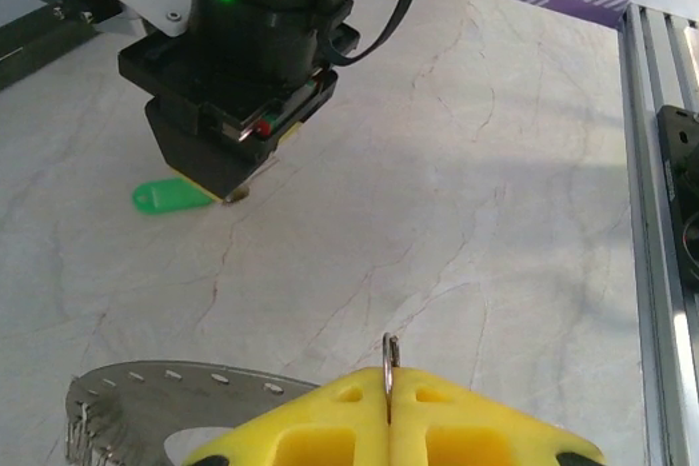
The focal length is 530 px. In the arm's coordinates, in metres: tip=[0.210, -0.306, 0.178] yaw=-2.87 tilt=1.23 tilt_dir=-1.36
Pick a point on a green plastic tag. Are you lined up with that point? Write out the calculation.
Green plastic tag: at (158, 198)
Where the gripper would land if lowered straight down: below the picture
Error right in the picture ≈ -0.112 m
Error up in the picture ≈ 0.175 m
Picture right, in the arm's axes = (cos(yaw), sin(yaw)) = (cos(-2.87), sin(-2.87)) = (-0.963, -0.268)
Picture up, in the arm's axes = (-sin(yaw), cos(yaw)) = (0.268, -0.963)
Move = error right × picture right + error up × picture up = -0.112 × (-0.963, -0.268) + 0.175 × (0.268, -0.963) = (0.155, -0.139) m
Target = tip + move = (0.210, -0.306) + (0.155, -0.139) = (0.365, -0.445) m
Length of the move = √(0.155² + (-0.139)²) = 0.208 m
Lined up (within 0.02 m)? 0.208 ≥ 0.02, so no
